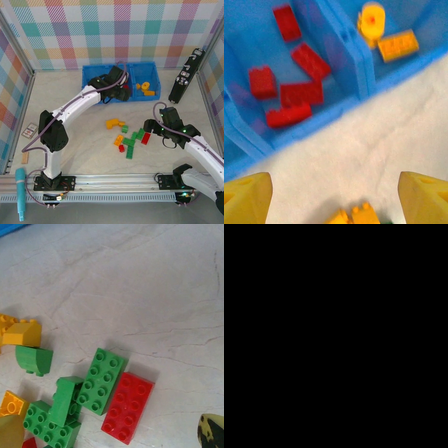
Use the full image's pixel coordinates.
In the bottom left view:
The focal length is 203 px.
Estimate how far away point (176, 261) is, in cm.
20.9
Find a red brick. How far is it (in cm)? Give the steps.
Position in the image: (128, 407)
Opposite edges: (114, 437), (139, 377)
Size in pixels = sqrt((139 - 114)^2 + (437 - 377)^2) = 65 px
True size: about 6.4 cm
Distance from the camera = focal length * true size / size in pixels = 203 * 6.4 / 65 = 20.0 cm
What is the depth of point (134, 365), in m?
0.216
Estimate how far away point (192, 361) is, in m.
0.196
